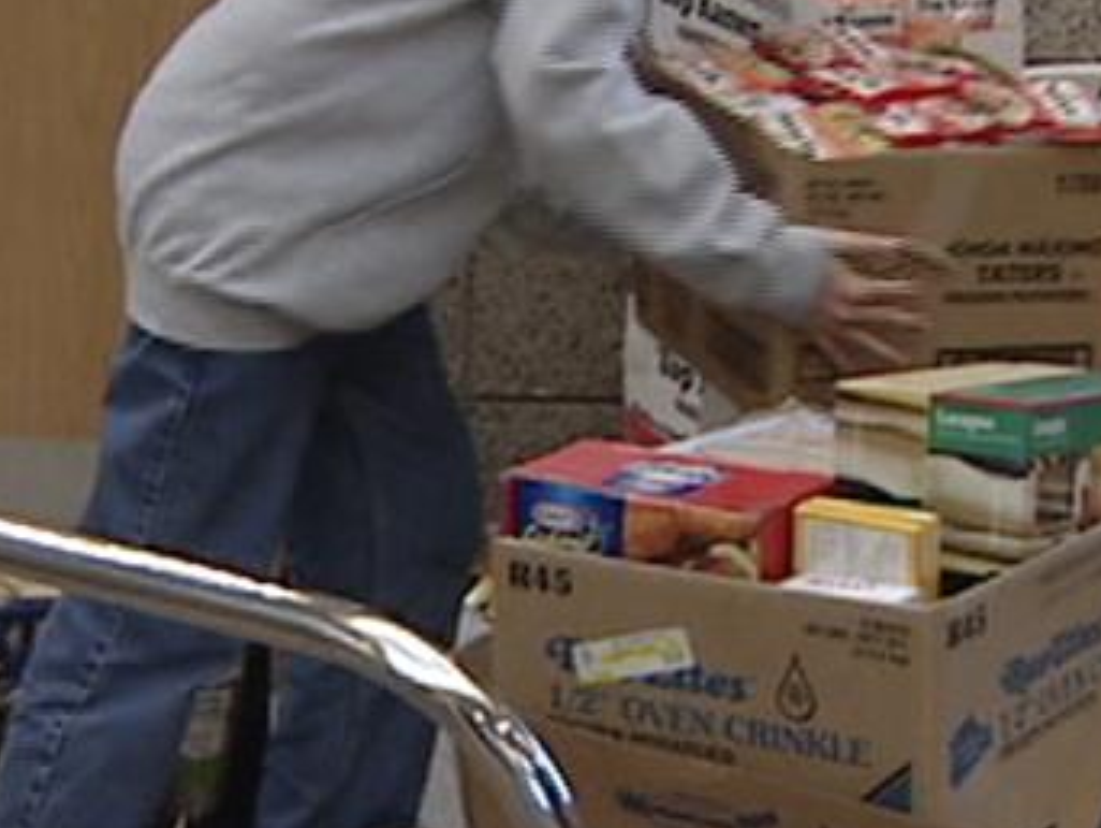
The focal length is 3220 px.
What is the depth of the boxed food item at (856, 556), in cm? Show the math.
Edges: (792, 539), (940, 560)
Physical span ≈ 8.8 cm
Span in the image = √((940 - 792)² + (560 - 539)²) = 149 px
Depth = focal length · physical span / span in the image = 3220 · 8.8 / 149 = 190.2 cm
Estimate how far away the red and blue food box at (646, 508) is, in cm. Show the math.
Edges: (503, 480), (792, 526)
Physical span ≈ 17.6 cm
Span in the image = √((792 - 503)² + (526 - 480)²) = 293 px
Depth = focal length · physical span / span in the image = 3220 · 17.6 / 293 = 193.4 cm
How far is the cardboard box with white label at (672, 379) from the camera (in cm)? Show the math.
Edges: (629, 299), (743, 415)
Physical span ≈ 14.9 cm
Span in the image = √((743 - 629)² + (415 - 299)²) = 163 px
Depth = focal length · physical span / span in the image = 3220 · 14.9 / 163 = 294.3 cm
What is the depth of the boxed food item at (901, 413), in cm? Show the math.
Edges: (833, 398), (1071, 373)
Physical span ≈ 14.9 cm
Span in the image = √((1071 - 833)² + (398 - 373)²) = 239 px
Depth = focal length · physical span / span in the image = 3220 · 14.9 / 239 = 200.7 cm
